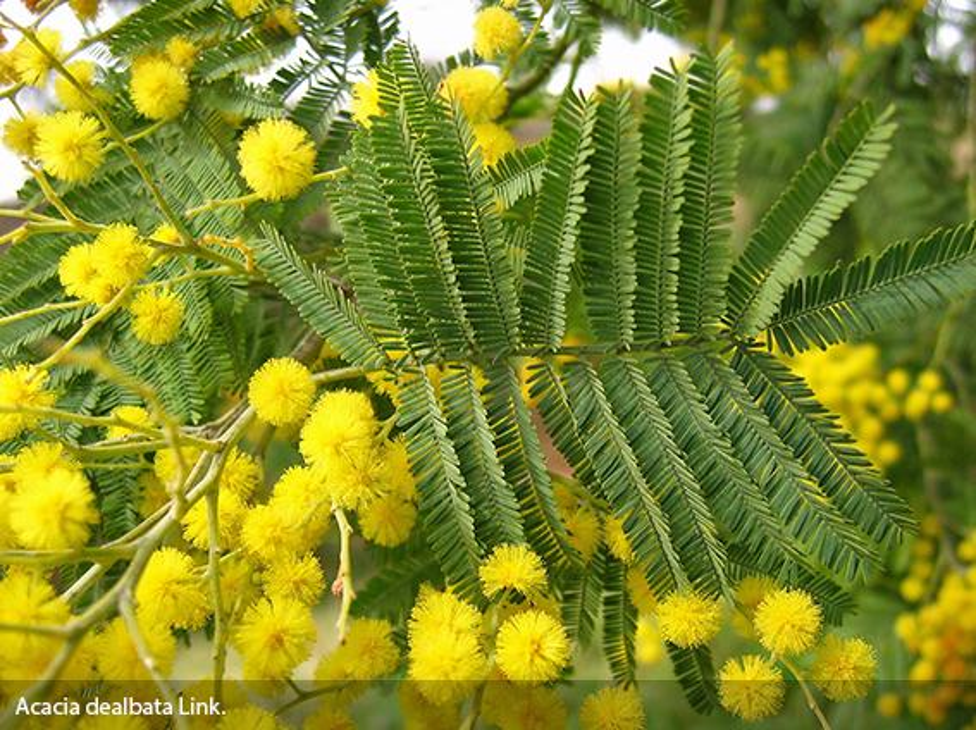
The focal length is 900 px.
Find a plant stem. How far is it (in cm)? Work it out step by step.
Pixel: (343, 572)
Edge pixels: (338, 505), (343, 643)
Size in the image = √((343 − 338)² + (643 − 505)²) = 138 px
True size ≈ 1.3 cm
Depth = focal length × true size ÷ size in the image = 900 × 1.3 ÷ 138 = 8.5 cm
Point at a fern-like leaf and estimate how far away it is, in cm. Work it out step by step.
Pixel: (804, 217)
Edge pixels: (730, 326), (889, 109)
Size in the image = √((889 − 730)² + (326 − 109)²) = 269 px
True size ≈ 2.7 cm
Depth = focal length × true size ÷ size in the image = 900 × 2.7 ÷ 269 = 9.0 cm
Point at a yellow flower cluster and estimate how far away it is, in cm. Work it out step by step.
Pixel: (871, 395)
Edge pixels: (790, 358), (944, 412)
Size in the image = √((944 − 790)² + (412 − 358)²) = 163 px
True size ≈ 3.5 cm
Depth = focal length × true size ÷ size in the image = 900 × 3.5 ÷ 163 = 19.3 cm
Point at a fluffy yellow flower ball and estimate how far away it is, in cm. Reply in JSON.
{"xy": [54, 512], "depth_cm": 7.2}
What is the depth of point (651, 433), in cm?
9.0
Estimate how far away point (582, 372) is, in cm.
9.4
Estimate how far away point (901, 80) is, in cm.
20.0
